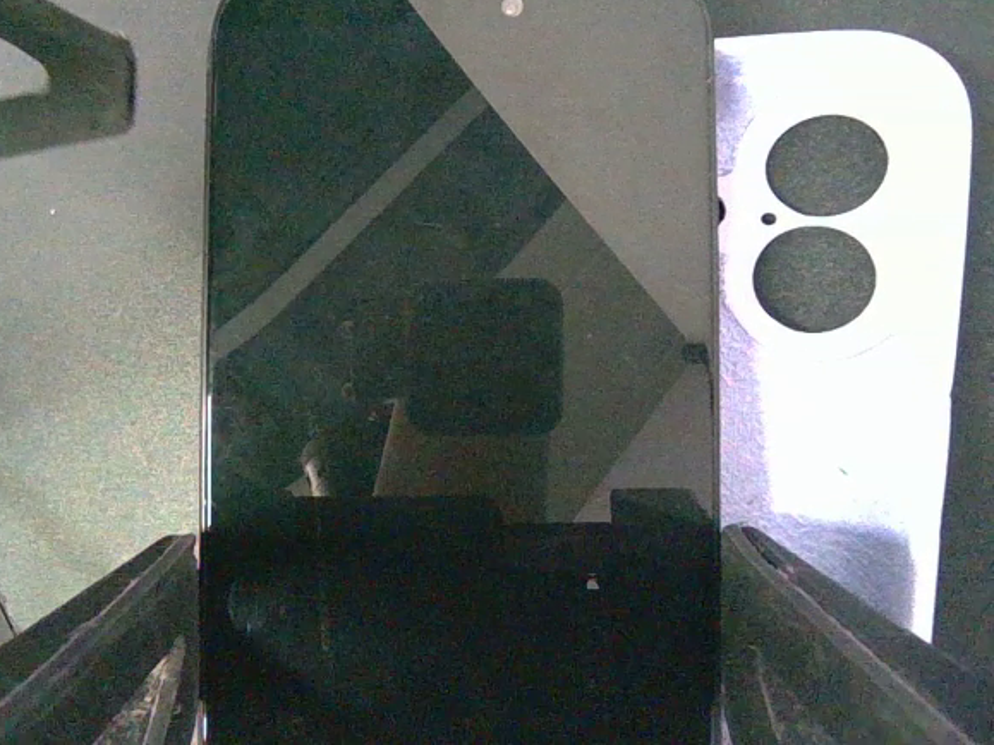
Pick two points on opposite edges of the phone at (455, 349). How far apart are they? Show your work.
Actual size ≈ 7.0 cm
Opposite edges: (206, 349), (716, 349)
Size in the image = 716 - 206 = 510 px
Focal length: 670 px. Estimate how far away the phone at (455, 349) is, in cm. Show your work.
Distance = focal length × actual size / size in the image = 670 × 7.0 / 510 = 9.2 cm
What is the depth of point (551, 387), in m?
0.090
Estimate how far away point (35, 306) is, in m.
0.177
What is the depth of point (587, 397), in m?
0.089
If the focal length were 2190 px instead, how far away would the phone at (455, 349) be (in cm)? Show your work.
Distance = focal length × actual size / size in the image = 2190 × 7.0 / 510 = 30.1 cm
